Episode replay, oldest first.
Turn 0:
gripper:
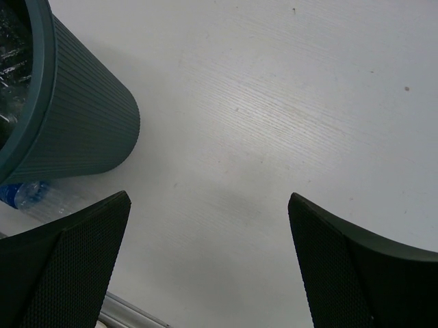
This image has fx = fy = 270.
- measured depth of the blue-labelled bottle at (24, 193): 39 centimetres
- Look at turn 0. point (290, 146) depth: 40 centimetres
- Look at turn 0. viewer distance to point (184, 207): 42 centimetres
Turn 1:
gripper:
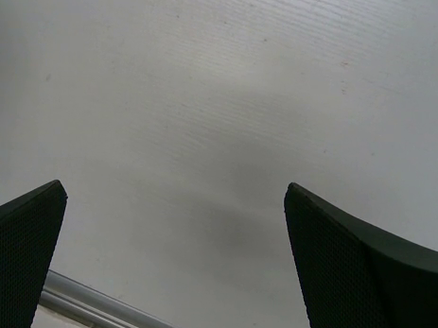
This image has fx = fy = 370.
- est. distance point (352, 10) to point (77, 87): 24 centimetres
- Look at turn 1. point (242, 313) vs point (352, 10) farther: point (242, 313)
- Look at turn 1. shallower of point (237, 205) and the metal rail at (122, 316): point (237, 205)
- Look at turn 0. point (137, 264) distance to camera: 43 centimetres
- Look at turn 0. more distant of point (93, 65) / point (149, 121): point (149, 121)
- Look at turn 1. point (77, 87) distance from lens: 34 centimetres
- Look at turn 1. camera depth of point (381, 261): 8 centimetres
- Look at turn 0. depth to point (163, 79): 43 centimetres
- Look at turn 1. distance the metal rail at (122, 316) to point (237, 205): 18 centimetres
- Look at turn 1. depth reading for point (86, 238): 38 centimetres
